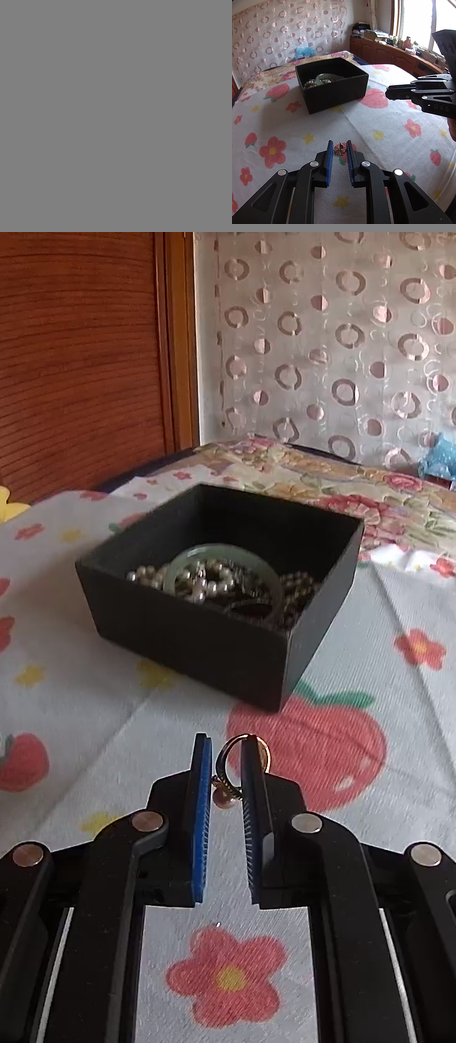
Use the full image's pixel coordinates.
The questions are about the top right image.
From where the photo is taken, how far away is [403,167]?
12.5 centimetres

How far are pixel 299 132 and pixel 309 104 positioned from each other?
0.165ft

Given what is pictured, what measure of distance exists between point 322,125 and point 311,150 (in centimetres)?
4.8

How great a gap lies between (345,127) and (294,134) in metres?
0.09

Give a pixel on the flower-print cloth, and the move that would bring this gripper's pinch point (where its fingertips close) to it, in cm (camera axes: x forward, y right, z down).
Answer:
(375, 124), offset (5.3, 6.0, -2.0)

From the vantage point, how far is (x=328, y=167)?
74 millimetres

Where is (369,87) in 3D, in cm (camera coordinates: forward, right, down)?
(26.6, 6.8, -6.5)

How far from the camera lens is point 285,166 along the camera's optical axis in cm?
12.0

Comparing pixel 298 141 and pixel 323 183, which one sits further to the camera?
pixel 298 141

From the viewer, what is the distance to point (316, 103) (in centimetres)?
17.9

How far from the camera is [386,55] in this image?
1.32m

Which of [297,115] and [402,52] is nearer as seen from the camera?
[297,115]

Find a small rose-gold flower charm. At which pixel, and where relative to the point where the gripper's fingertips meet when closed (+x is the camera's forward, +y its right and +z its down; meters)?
[340, 149], offset (0.017, 0.000, 0.013)

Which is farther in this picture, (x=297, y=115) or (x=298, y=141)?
(x=297, y=115)

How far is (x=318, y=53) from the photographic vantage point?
5.898 feet

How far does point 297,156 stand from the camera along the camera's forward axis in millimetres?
134

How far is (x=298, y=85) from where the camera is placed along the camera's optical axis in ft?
0.87

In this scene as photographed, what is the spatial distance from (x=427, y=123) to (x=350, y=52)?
7.574 ft

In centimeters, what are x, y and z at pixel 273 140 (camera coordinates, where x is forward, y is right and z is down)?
(14.7, -12.0, 4.8)
